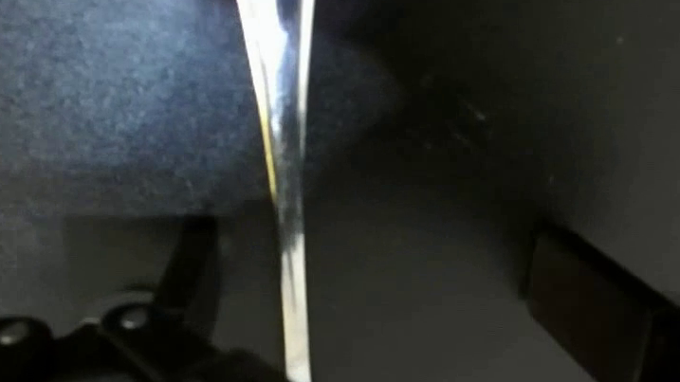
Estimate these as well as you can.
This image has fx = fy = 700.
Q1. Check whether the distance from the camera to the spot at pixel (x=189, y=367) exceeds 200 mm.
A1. no

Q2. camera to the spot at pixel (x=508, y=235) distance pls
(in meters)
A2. The camera sees the spot at pixel (x=508, y=235) at a depth of 0.166 m.

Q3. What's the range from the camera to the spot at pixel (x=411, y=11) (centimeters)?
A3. The range from the camera to the spot at pixel (x=411, y=11) is 14.5 cm.

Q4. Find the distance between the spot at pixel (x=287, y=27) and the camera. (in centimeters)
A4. Measured from the camera, the spot at pixel (x=287, y=27) is 14.2 cm away.

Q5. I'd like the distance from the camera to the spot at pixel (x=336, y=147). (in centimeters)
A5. Along the camera's viewing axis, the spot at pixel (x=336, y=147) is 15.3 cm out.

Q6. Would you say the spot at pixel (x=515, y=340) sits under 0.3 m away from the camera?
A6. yes

